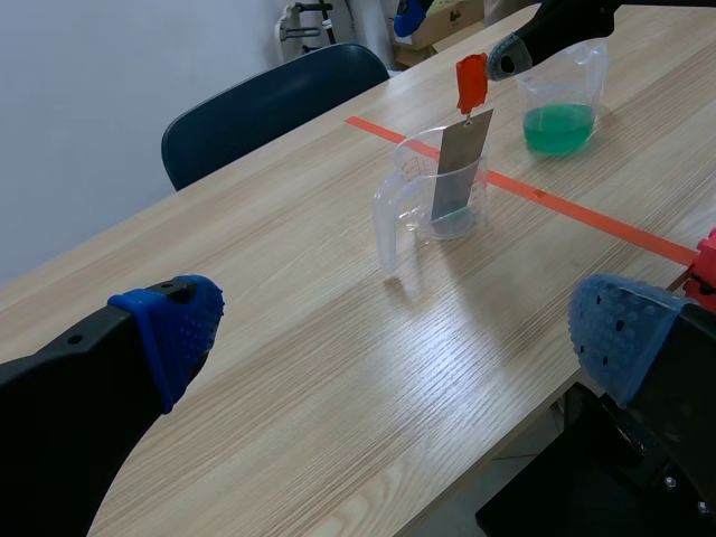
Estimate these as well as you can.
Input: Depth ordering question: point (238, 53) in front of point (449, 99) relative to the camera?
Output: Nope
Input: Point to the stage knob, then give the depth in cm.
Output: I can't tell, because I don't see any stage knob.
Input: What distance is the dark blue chair from the camera at?
Output: Around 75.7 centimeters
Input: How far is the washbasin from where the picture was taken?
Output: I can't spot any washbasin.
